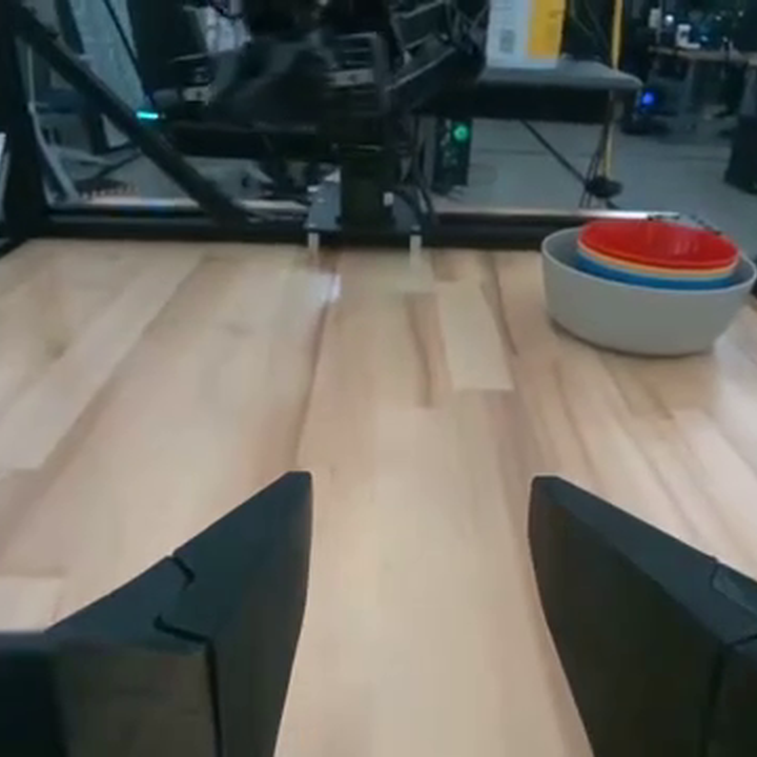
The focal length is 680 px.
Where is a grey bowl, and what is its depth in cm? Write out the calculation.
Position in the image: (650, 303)
Edges: (543, 281), (734, 313)
Size in pixels = √((734 − 543)² + (313 − 281)²) = 194 px
Physical size ≈ 13.7 cm
Depth = focal length × physical size ÷ size in pixels = 680 × 13.7 ÷ 194 = 48.0 cm
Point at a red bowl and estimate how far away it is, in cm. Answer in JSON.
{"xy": [661, 242], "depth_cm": 54.0}
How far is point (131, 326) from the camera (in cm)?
53.8
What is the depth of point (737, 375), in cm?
48.5
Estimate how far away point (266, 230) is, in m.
0.733
